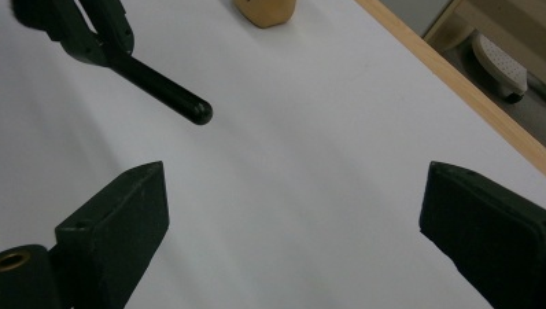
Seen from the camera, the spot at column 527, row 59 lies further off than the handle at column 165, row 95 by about 41 in.
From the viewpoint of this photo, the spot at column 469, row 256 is 3 in away.
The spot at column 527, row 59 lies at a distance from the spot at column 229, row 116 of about 55 in.
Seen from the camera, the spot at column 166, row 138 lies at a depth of 10 in.
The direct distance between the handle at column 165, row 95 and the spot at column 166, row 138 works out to 5 in.
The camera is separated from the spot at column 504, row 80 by 61 in.
